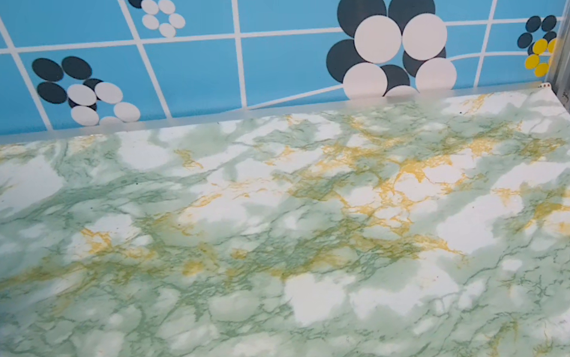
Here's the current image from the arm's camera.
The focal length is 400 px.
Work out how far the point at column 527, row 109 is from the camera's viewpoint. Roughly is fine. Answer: About 41 centimeters.
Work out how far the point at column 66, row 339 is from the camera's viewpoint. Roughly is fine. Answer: About 34 centimeters.
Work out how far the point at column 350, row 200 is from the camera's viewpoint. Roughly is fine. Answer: About 38 centimeters.
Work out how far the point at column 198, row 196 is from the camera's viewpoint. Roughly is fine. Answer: About 41 centimeters.
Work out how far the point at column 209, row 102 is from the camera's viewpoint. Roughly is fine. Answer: About 51 centimeters.
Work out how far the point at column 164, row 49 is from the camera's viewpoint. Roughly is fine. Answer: About 47 centimeters.
